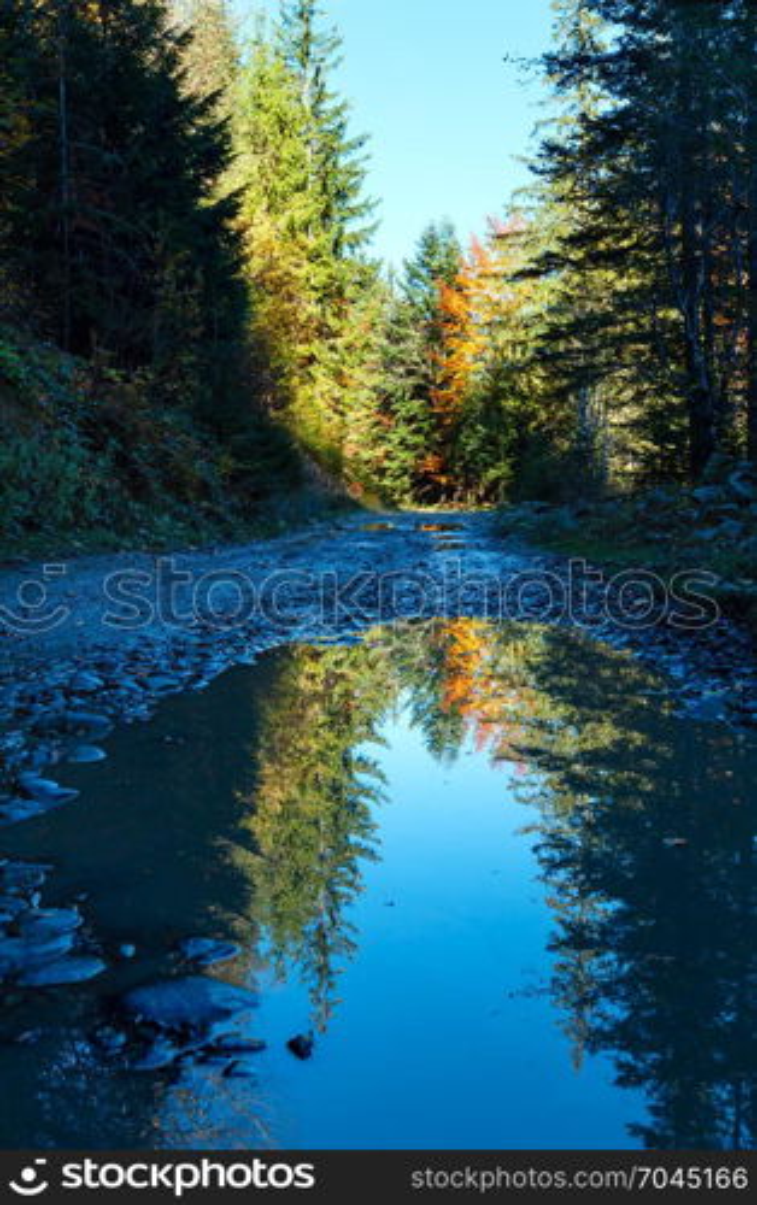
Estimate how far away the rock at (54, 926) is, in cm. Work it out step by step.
Endpoints: (18, 926), (82, 920)
Real size ≈ 19.0 cm
Apparent size = √((82 − 18)² + (926 − 920)²) = 64 px
Focal length ≈ 850 px
Depth = focal length × real size / apparent size = 850 × 19.0 / 64 = 252.3 cm
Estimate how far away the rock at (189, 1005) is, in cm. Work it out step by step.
Endpoints: (124, 1004), (256, 999)
Real size ≈ 33.1 cm
Apparent size = √((256 − 124)² + (1004 − 999)²) = 132 px
Depth = focal length × real size / apparent size = 850 × 33.1 / 132 = 213.1 cm
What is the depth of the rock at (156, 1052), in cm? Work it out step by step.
Endpoints: (134, 1057), (182, 1057)
Real size ≈ 10.9 cm
Apparent size = 182 − 134 = 48 px
Depth = focal length × real size / apparent size = 850 × 10.9 / 48 = 193.0 cm
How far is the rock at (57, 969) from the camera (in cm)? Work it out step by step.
Endpoints: (20, 979), (106, 967)
Real size ≈ 23.2 cm
Apparent size = √((106 − 20)² + (979 − 967)²) = 87 px
Depth = focal length × real size / apparent size = 850 × 23.2 / 87 = 226.7 cm
